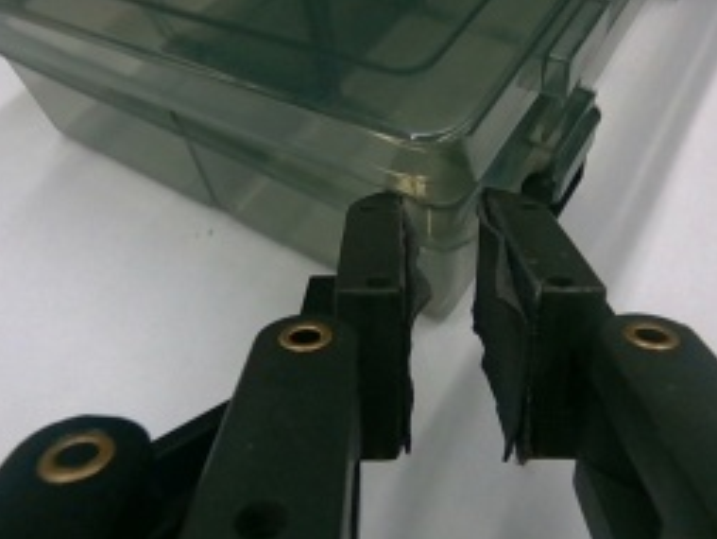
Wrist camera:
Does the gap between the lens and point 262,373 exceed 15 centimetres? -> No.
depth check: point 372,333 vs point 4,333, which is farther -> Point 4,333.
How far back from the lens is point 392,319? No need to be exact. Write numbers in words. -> Seven centimetres.
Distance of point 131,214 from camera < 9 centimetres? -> No.
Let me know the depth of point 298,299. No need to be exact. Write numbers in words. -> Fourteen centimetres.
